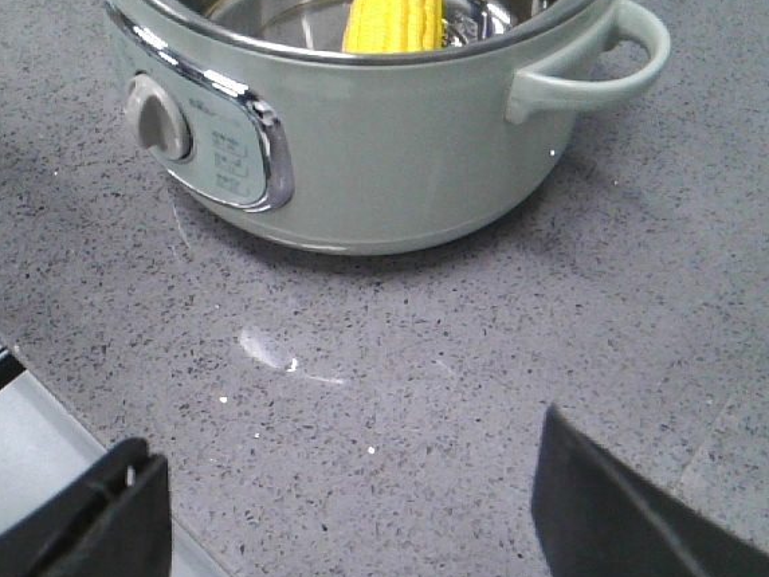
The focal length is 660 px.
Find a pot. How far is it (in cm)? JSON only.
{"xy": [379, 142], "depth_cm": 26.7}
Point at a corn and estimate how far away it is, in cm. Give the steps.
Pixel: (400, 20)
Edges: (348, 23), (442, 23)
Size in the image = 442 - 348 = 94 px
Real size: about 4.7 cm
Distance from the camera = focal length * real size / size in the image = 660 * 4.7 / 94 = 33.0 cm
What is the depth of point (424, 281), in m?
0.351
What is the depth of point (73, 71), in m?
0.442
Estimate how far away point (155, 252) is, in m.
0.360
